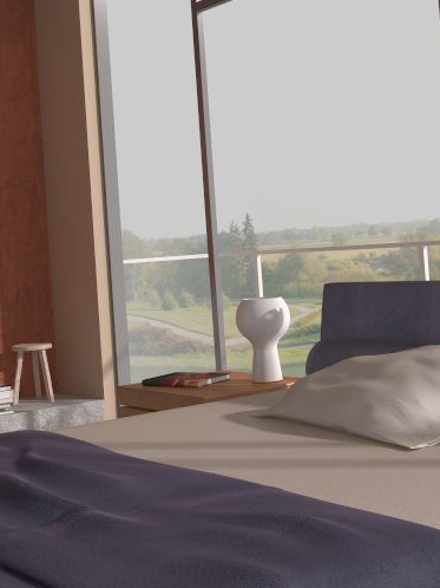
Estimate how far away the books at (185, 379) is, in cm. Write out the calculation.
Edges: (143, 380), (228, 379)
Actual size: about 36.3 cm
Size in the image = sqrt((228 - 143)^2 + (380 - 379)^2) = 85 px
Focal length: about 1050 px
Distance = focal length * actual size / size in the image = 1050 * 36.3 / 85 = 448.4 cm
